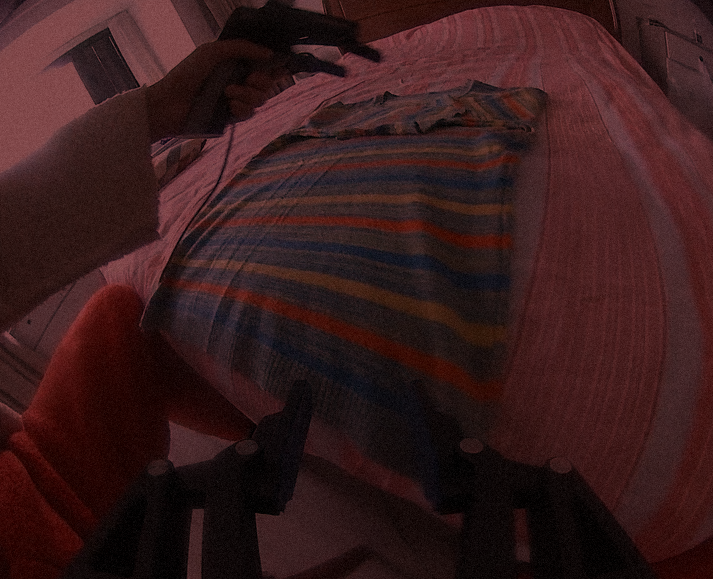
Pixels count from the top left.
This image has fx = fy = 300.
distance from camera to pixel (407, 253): 0.181 m.
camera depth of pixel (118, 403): 0.249 m.
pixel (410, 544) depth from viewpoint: 0.454 m.
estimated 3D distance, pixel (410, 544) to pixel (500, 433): 0.570 m.
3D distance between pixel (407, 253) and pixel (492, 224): 0.057 m.
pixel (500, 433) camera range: 0.115 m.
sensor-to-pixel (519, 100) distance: 0.315 m.
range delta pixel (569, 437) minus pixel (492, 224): -0.075 m.
